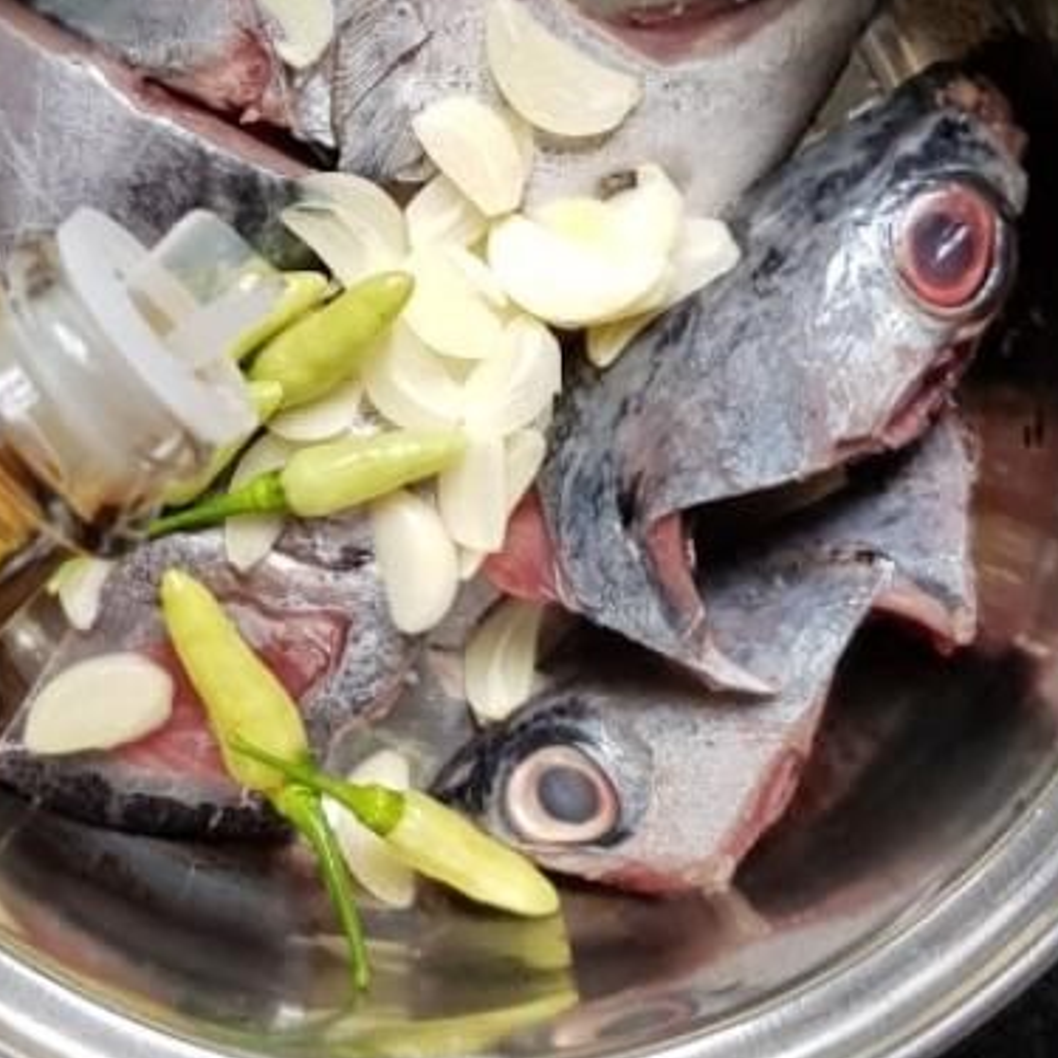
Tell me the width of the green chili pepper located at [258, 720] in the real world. 0.010 m.
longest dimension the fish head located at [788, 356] 0.080 m.
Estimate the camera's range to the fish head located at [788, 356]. 0.476 m.
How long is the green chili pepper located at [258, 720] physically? 0.055 m.
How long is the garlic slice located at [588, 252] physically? 0.023 m.
